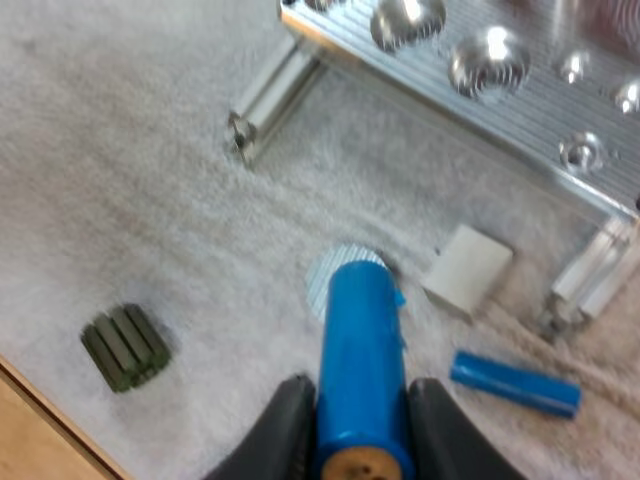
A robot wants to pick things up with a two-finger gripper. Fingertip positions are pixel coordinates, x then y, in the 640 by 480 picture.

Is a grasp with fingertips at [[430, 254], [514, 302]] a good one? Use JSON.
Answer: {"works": true}

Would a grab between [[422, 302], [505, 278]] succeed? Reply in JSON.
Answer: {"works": false, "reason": "finger_hits_object"}

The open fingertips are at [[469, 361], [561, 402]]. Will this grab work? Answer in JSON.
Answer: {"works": false, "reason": "too_narrow"}

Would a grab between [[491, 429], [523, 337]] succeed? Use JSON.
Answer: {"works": true}

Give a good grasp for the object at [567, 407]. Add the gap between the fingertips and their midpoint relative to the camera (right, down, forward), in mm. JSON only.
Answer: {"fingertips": [[503, 421], [522, 347]], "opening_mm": 40, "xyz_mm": [99, 71, 326]}

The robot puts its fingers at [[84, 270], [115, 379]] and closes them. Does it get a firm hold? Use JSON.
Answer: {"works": false, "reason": "finger_hits_object"}

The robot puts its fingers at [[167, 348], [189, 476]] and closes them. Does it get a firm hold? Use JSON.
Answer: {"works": false, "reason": "finger_hits_object"}

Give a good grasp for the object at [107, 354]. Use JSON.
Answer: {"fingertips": [[109, 393], [162, 295]]}

